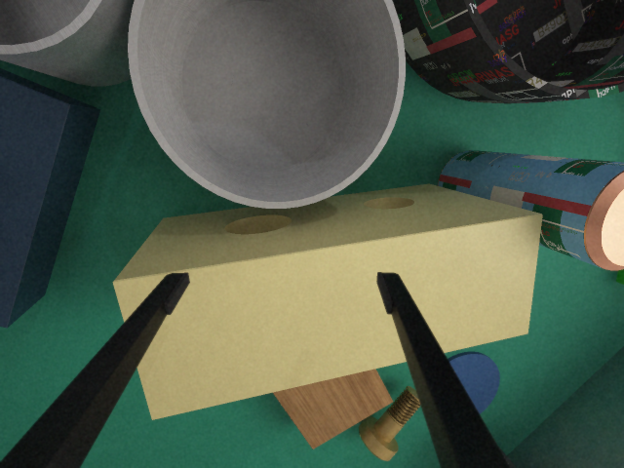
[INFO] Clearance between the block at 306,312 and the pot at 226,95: 1.3 centimeters
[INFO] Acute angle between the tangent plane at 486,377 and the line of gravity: 90 deg
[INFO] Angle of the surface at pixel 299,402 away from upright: 90 deg
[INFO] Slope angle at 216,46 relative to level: 0 deg
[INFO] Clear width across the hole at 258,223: 4.0 centimeters
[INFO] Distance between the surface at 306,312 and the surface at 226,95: 15.1 centimeters
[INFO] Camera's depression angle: 69 deg
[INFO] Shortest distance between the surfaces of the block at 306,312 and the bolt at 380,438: 11.1 centimeters
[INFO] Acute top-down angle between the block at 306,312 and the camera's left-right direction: 5 deg
